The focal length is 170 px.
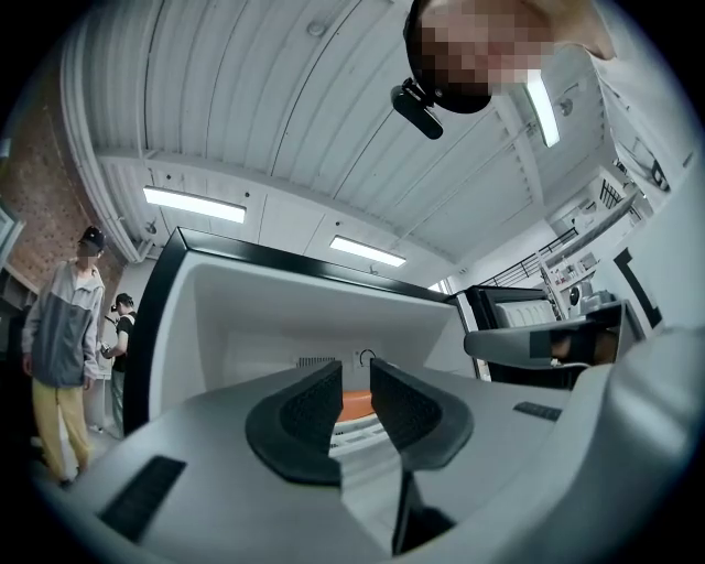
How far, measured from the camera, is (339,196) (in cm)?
179.7

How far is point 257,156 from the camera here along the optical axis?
123.8 cm

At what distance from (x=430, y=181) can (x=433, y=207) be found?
1.357 ft

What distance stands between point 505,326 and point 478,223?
2.898m

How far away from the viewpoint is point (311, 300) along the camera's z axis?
0.167 meters

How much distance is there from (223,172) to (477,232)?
11.918ft

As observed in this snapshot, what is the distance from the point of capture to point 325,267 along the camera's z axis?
161mm

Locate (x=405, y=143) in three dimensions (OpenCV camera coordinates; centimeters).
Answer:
(49.3, -132.5, 129.8)

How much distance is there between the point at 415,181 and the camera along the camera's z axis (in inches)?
65.87

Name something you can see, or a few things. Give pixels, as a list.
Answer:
- plate (354, 403)

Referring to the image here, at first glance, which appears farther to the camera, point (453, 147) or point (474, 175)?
point (474, 175)

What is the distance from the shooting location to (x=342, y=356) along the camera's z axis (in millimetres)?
329

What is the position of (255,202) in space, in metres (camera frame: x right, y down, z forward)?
(-1.157, -0.923, 1.667)

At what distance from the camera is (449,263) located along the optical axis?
327.0 cm

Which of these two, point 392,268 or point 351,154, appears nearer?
point 351,154

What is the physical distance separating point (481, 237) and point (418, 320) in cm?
334.2

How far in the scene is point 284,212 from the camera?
6.147 feet

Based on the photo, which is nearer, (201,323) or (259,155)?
(201,323)
